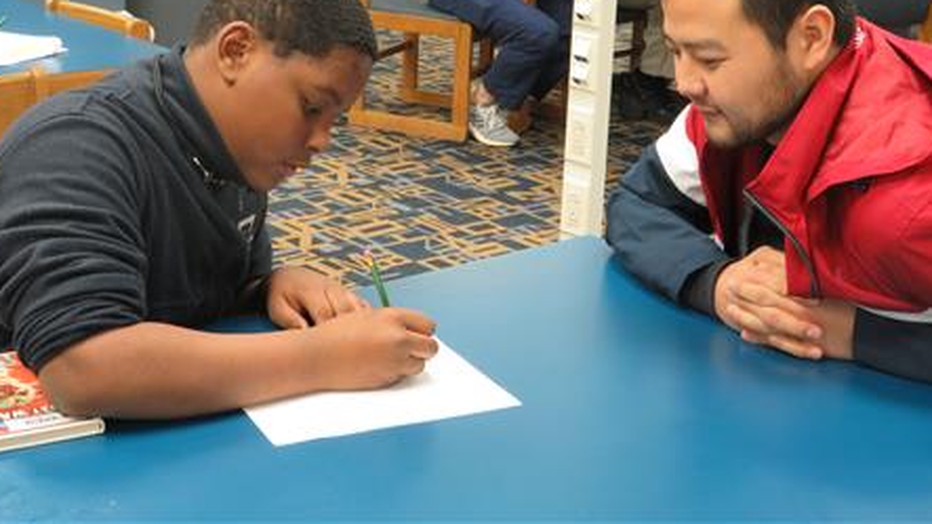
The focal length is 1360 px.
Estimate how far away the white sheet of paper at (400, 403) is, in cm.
138.3
